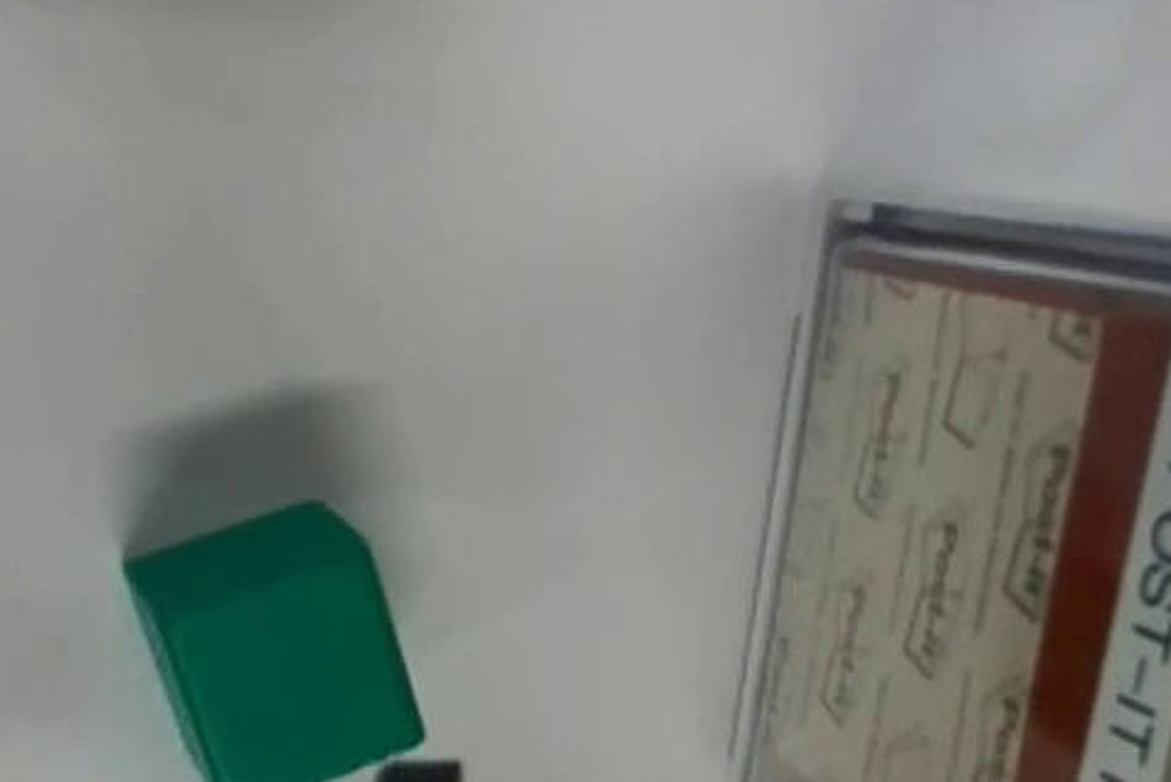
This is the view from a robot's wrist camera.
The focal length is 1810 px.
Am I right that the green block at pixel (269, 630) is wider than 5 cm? No.
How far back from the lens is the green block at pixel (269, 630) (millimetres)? 238 mm.
